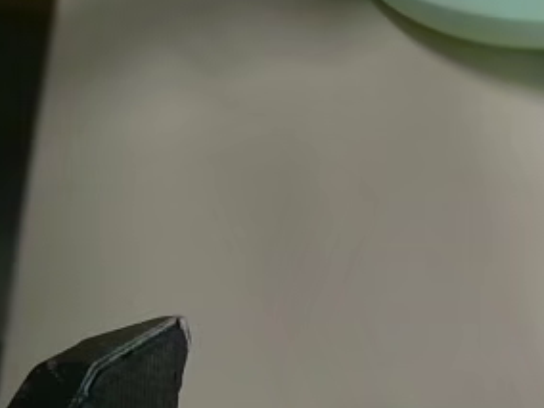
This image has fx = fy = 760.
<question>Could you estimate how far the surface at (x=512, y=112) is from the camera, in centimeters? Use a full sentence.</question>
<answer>The distance between the lens and the surface at (x=512, y=112) is 33 cm.</answer>
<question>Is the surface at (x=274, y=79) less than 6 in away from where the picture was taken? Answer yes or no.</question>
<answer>no</answer>
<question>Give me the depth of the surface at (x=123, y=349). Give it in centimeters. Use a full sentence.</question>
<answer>The surface at (x=123, y=349) lies at roughly 8 cm from the camera.</answer>
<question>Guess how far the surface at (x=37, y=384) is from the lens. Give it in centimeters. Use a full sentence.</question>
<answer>In camera coordinates, the surface at (x=37, y=384) has a depth of 8 cm.</answer>
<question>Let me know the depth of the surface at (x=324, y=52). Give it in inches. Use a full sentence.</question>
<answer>The surface at (x=324, y=52) lies at roughly 13 in from the camera.</answer>
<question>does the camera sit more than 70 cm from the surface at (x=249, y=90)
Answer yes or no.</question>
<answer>no</answer>
